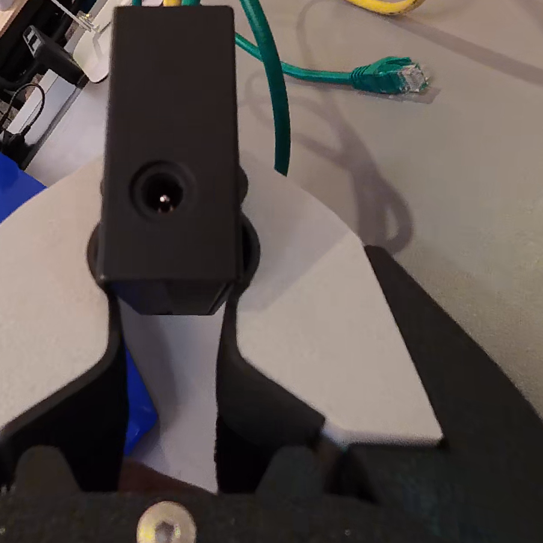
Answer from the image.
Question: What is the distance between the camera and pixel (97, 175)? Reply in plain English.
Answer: 105 millimeters from the camera.

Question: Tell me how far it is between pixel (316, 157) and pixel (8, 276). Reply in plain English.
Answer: ~192 millimeters

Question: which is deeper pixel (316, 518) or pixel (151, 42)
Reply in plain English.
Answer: The farther one is pixel (151, 42).

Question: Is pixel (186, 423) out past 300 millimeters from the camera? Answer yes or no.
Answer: No.

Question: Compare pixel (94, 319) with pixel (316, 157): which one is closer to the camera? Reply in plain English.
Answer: Going with pixel (94, 319).

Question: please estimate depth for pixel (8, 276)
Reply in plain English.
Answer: 79 millimeters, roughly.

